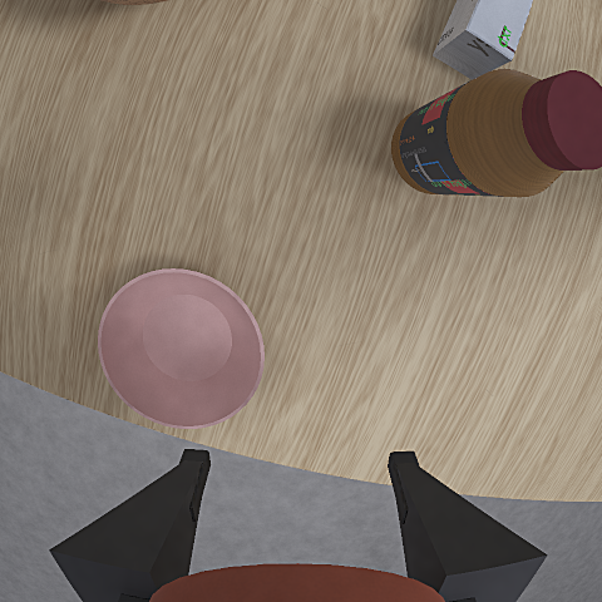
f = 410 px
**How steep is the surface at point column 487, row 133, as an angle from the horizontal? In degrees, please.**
~65 deg.

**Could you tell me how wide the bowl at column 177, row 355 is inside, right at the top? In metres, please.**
~0.084 m.

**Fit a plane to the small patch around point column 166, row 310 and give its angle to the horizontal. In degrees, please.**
~0 deg.

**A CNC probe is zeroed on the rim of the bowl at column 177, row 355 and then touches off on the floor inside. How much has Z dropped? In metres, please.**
~0.023 m.

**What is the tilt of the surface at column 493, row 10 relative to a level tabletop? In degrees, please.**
~0 deg.

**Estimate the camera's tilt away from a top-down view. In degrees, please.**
~15 deg.

